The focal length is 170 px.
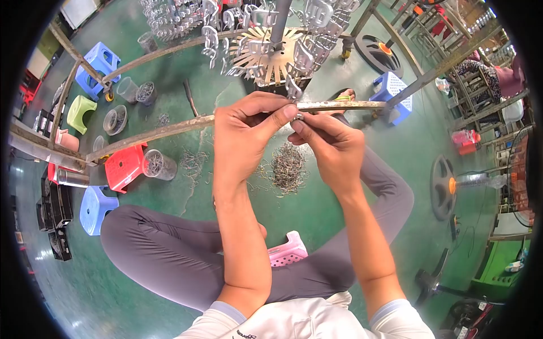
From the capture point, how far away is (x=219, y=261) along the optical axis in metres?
0.321

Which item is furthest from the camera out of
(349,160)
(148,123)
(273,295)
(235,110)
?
(148,123)

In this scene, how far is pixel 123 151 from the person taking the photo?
545mm

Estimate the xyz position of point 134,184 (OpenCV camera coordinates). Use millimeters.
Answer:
(-660, 78, 626)

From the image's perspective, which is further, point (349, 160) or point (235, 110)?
point (349, 160)

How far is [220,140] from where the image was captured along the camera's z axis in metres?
0.198

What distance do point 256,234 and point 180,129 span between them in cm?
47.7

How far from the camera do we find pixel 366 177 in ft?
1.863

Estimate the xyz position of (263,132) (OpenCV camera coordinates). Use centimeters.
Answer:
(-1.2, -4.0, 19.5)

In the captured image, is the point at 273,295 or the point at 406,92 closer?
the point at 273,295

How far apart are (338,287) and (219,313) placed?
0.339 metres

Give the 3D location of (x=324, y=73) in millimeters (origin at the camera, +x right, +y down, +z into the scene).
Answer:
(276, -518, 823)

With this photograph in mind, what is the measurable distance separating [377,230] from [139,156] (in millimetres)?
812

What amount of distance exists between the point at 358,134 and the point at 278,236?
0.560 meters

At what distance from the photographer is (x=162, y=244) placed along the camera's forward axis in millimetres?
238

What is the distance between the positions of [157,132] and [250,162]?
525 millimetres

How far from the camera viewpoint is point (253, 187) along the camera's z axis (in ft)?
2.239

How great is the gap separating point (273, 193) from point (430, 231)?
3.684 ft

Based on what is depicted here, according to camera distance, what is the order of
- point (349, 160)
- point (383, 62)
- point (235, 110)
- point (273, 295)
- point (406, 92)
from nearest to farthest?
point (235, 110) < point (349, 160) < point (273, 295) < point (406, 92) < point (383, 62)

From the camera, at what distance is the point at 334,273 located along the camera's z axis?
38.8cm

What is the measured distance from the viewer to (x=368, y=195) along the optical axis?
21.96 inches

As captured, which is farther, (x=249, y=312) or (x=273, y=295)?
(x=273, y=295)

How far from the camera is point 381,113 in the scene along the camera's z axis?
746 millimetres
